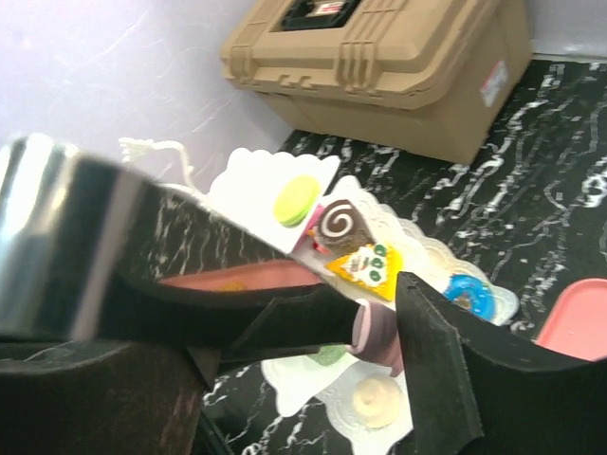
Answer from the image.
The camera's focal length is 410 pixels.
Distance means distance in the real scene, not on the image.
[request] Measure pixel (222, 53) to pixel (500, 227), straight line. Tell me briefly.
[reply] Estimated: 51.3 centimeters.
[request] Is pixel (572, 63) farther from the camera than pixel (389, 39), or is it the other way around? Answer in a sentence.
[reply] Pixel (572, 63) is the more distant one.
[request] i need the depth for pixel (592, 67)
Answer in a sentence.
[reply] I'd estimate 51.2 centimeters.
